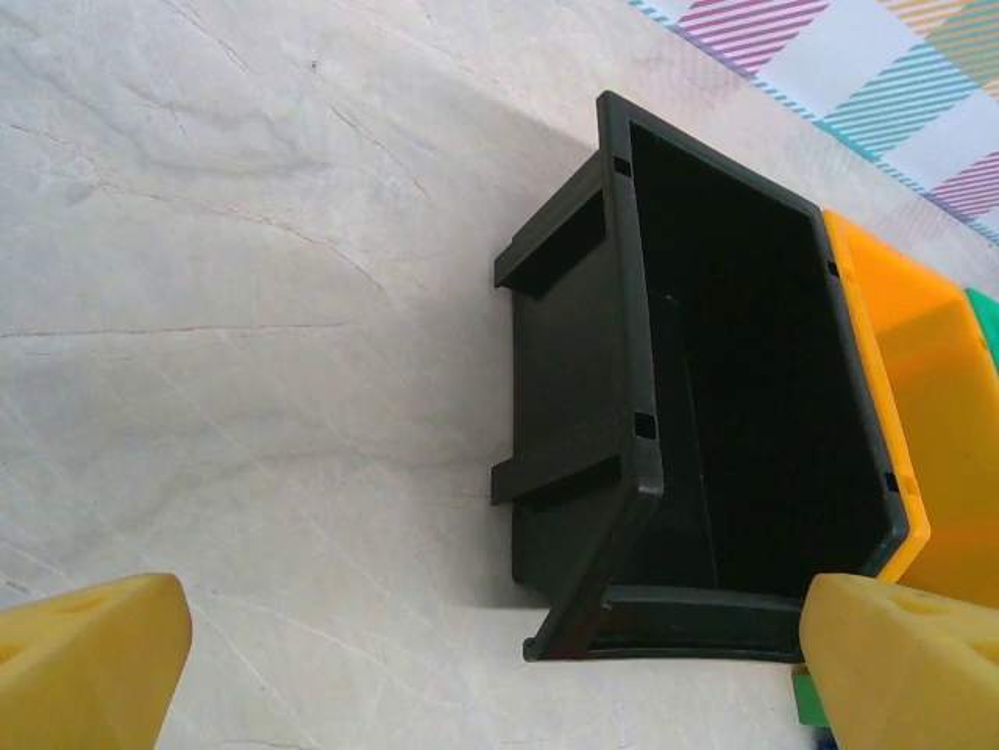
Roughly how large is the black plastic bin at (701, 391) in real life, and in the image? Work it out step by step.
Physical span ≈ 18.1 cm
Edge pixels: (699, 656), (702, 144)
Apparent span = √((702 − 699)² + (656 − 144)²) = 512 px
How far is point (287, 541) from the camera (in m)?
0.18
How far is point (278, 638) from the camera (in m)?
0.17
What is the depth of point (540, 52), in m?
0.34
